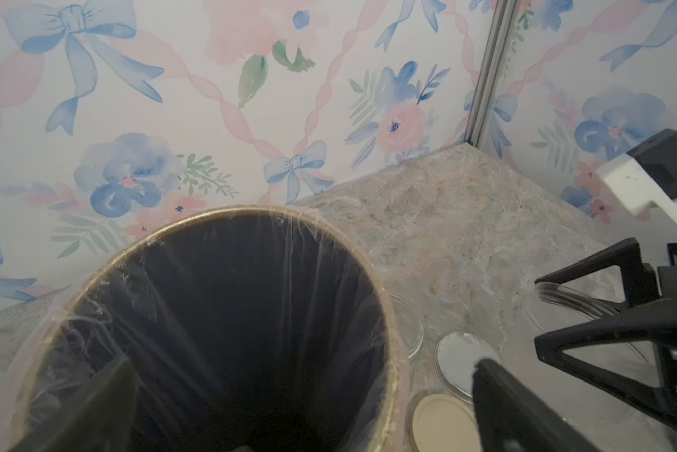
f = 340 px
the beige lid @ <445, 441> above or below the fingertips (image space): below
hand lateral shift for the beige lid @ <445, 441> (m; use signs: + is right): 0.150
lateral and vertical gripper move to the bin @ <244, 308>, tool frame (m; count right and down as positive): (-0.063, 0.162)
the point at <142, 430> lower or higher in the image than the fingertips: lower
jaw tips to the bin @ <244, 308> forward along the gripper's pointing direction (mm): 175
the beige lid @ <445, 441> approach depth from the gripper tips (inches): 6.0
